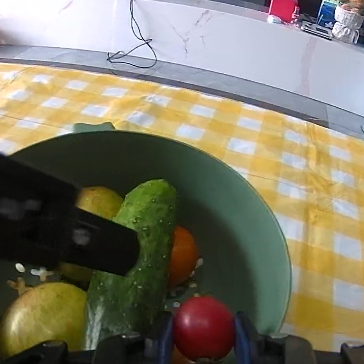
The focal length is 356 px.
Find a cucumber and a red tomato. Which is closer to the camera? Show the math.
Cucumber: at (150, 264), depth ≈ 17.0 cm
Red tomato: at (203, 327), depth ≈ 12.8 cm
Compare the depths: 12.8 < 17.0
Closer: red tomato
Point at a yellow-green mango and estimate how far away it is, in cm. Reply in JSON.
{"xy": [45, 319], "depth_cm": 15.6}
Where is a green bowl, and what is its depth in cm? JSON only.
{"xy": [257, 220], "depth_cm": 21.2}
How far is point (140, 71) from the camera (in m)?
1.45
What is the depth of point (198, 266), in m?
0.26
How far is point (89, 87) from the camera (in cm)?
44.8
